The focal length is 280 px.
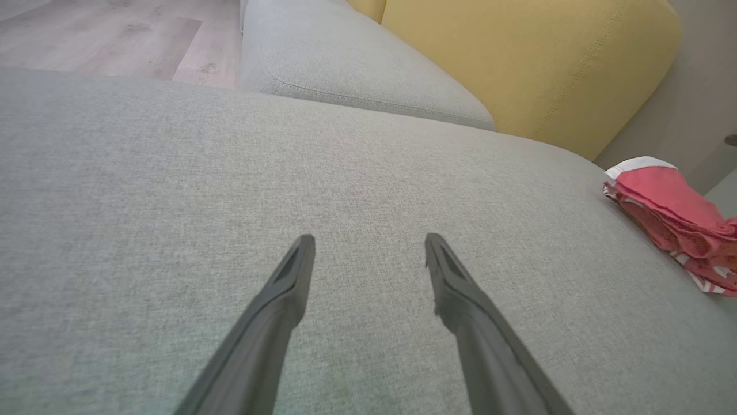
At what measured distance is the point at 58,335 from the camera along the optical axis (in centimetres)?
9.6

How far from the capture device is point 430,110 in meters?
0.57

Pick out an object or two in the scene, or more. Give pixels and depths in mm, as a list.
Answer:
- garment [673, 219]: 275 mm
- wood floor [115, 35]: 1234 mm

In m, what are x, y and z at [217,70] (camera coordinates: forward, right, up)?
(1.234, -0.672, 0.666)

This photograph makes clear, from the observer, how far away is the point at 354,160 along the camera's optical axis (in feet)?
0.77

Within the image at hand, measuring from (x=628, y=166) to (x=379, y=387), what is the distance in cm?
39.9

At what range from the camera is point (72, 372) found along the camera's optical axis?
91mm

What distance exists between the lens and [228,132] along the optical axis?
0.22 meters

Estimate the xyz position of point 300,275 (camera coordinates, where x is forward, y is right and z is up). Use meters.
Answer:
(0.085, -0.020, -0.017)

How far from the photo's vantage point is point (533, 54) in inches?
25.00

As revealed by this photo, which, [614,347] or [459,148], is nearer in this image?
[614,347]

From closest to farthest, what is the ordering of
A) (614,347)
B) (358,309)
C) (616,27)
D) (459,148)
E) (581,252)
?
(358,309) → (614,347) → (581,252) → (459,148) → (616,27)

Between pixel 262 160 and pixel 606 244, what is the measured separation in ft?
1.04

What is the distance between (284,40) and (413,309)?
646 mm

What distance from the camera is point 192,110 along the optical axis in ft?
0.76

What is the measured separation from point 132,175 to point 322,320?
0.453ft

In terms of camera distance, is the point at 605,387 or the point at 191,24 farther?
the point at 191,24

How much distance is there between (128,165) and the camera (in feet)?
0.53
